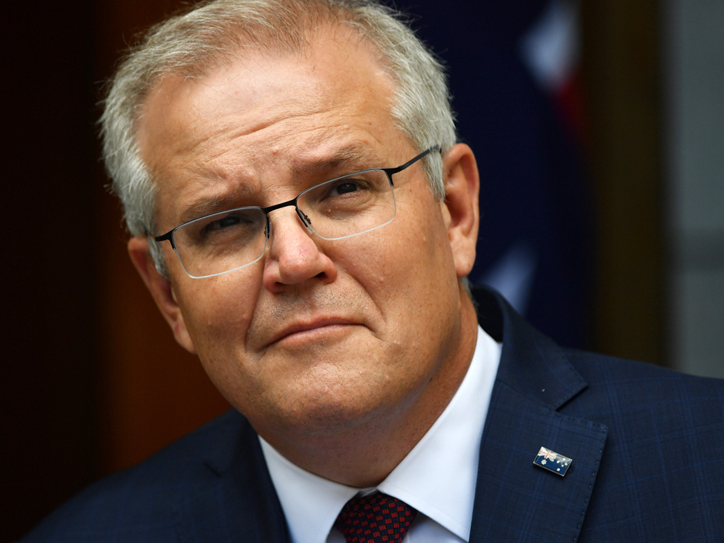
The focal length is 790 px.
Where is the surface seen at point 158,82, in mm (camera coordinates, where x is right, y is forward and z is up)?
(-504, 1928, 468)

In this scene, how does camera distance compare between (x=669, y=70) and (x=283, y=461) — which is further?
(x=669, y=70)

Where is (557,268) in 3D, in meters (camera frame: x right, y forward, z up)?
(0.80, 3.30, 0.01)

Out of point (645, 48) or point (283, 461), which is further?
point (645, 48)

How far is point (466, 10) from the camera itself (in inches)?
125

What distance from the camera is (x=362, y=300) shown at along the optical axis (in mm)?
1674

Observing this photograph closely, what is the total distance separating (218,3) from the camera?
201 centimetres

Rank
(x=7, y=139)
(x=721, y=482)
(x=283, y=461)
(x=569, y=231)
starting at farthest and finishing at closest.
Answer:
(x=569, y=231) > (x=7, y=139) > (x=283, y=461) > (x=721, y=482)

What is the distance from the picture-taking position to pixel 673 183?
3.46m

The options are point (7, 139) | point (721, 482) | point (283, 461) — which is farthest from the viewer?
point (7, 139)

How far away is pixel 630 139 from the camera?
345cm

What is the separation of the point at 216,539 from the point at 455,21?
2169 millimetres

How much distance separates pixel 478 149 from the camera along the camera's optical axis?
10.5 ft

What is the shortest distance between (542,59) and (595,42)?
36cm

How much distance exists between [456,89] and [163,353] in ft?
5.13

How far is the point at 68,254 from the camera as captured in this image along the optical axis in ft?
9.69

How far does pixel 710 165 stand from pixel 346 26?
6.99ft

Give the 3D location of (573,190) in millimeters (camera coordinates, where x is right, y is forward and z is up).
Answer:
(883, 3351, 338)

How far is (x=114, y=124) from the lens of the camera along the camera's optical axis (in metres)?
2.10

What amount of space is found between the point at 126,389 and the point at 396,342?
5.69 feet

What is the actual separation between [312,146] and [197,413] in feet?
5.65

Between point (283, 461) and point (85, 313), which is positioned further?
point (85, 313)

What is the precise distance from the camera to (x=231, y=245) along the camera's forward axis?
1.77 m
